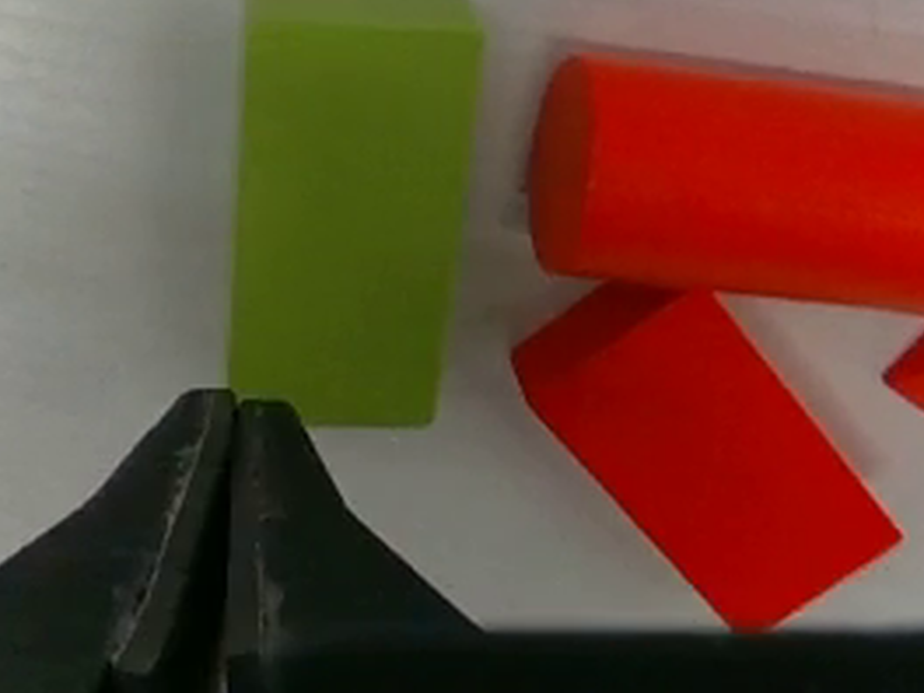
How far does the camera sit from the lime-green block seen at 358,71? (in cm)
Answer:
14.1 cm
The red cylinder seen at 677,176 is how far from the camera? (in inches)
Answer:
5.5 in
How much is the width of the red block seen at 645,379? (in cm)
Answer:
2.4 cm
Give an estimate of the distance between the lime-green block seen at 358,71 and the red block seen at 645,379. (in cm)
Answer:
5.3 cm
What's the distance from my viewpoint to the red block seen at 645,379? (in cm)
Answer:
16.2 cm
